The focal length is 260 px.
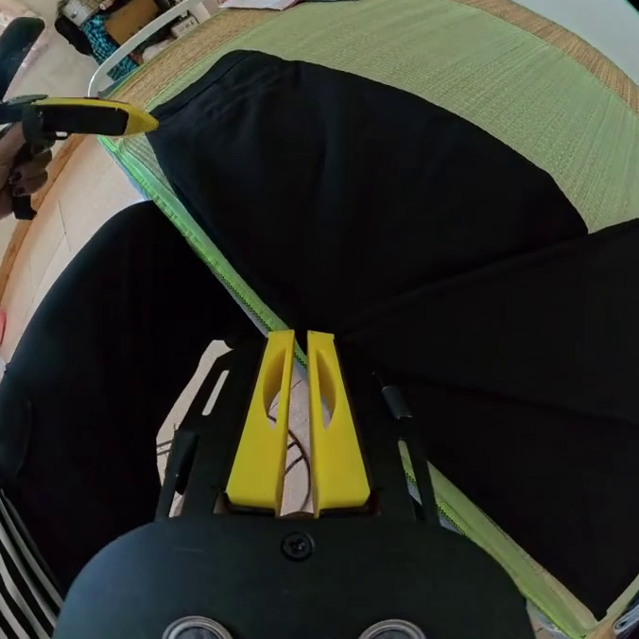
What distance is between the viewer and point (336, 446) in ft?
0.23

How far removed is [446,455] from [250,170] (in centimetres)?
26.0

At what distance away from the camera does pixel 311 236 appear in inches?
7.32

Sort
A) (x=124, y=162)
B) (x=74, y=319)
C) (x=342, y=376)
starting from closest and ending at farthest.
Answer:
(x=342, y=376) < (x=74, y=319) < (x=124, y=162)

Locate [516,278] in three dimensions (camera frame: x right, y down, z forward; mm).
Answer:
(135, -31, 155)

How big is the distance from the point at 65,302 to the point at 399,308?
26.0 centimetres

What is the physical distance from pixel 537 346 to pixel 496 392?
0.142 ft

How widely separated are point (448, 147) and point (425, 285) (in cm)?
11.8

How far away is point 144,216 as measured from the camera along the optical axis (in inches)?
8.85

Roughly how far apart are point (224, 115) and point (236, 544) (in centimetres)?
31.9

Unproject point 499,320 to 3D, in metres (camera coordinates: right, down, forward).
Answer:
(0.118, -0.001, 0.154)

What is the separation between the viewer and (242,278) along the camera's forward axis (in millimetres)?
198

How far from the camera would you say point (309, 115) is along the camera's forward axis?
20.3 cm

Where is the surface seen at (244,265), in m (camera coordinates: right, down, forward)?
(-0.056, -0.042, 0.195)

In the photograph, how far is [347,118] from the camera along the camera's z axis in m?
0.20

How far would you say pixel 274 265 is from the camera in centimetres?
18.9

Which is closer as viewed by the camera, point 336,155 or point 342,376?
point 342,376

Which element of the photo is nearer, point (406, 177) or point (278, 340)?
point (278, 340)

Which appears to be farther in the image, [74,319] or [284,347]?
[74,319]

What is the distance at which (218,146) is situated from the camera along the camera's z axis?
0.21 m

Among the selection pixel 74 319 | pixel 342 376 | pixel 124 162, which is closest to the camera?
pixel 342 376

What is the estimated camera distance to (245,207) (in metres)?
0.20

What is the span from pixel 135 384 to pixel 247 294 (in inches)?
4.86
